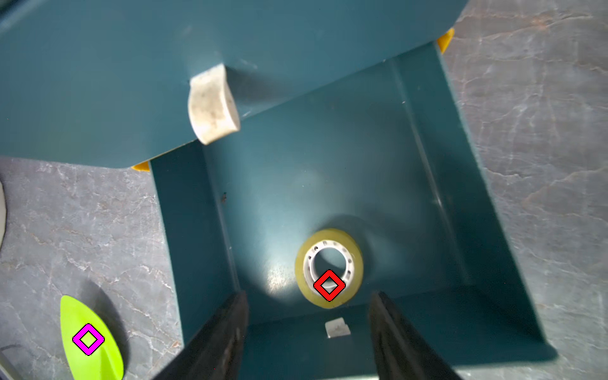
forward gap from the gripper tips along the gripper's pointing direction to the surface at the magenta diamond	7 cm
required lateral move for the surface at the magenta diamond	left
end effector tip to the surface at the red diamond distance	7 cm
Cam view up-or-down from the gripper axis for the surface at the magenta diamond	down
